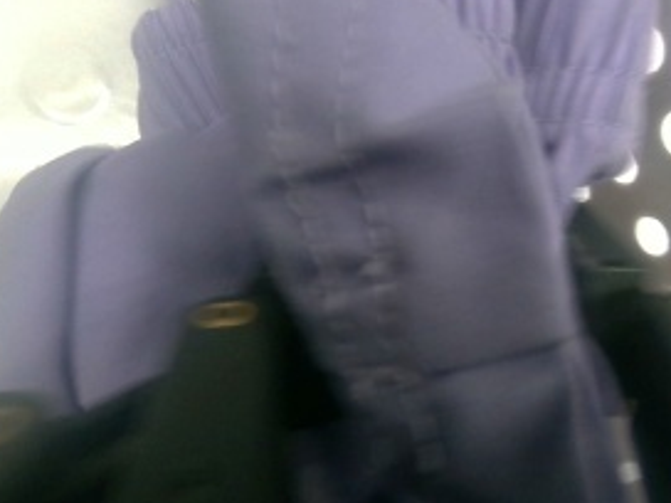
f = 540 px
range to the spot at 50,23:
15 centimeters
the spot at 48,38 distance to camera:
15 centimeters
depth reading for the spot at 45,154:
15 centimeters
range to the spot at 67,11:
15 centimeters
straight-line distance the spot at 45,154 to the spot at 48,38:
3 centimeters
